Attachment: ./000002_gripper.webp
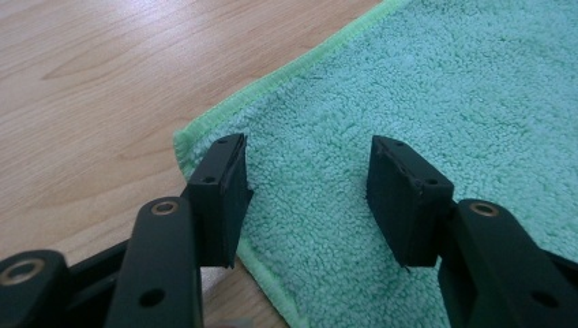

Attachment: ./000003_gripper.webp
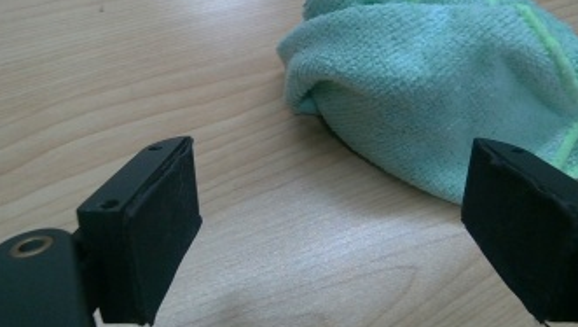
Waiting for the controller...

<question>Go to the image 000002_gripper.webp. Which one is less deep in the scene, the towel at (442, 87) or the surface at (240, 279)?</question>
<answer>the surface at (240, 279)</answer>
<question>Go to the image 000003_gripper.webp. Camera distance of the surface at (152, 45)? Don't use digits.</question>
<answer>twenty-one centimetres</answer>
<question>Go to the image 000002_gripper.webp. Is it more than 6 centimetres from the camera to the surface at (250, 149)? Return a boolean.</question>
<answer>true</answer>
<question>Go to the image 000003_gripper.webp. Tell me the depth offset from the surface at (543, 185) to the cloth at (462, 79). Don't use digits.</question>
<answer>five centimetres</answer>
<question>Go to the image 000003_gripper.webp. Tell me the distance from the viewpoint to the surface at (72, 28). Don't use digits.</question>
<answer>twenty-two centimetres</answer>
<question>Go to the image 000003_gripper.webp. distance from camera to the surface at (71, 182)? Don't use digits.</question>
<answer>sixteen centimetres</answer>
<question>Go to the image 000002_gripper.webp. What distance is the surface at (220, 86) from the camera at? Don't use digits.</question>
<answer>thirteen centimetres</answer>
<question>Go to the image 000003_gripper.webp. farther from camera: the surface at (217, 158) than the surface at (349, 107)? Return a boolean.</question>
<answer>true</answer>
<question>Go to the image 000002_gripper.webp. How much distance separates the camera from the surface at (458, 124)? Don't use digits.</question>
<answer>eleven centimetres</answer>
